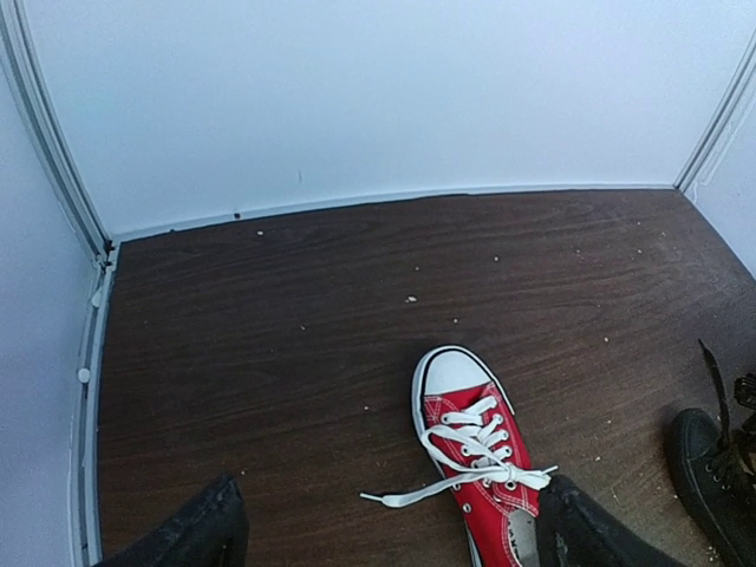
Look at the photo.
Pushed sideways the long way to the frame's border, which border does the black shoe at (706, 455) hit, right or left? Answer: Left
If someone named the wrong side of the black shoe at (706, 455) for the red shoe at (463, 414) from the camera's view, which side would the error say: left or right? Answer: Right
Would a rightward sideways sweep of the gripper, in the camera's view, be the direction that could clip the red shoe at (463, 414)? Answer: Yes
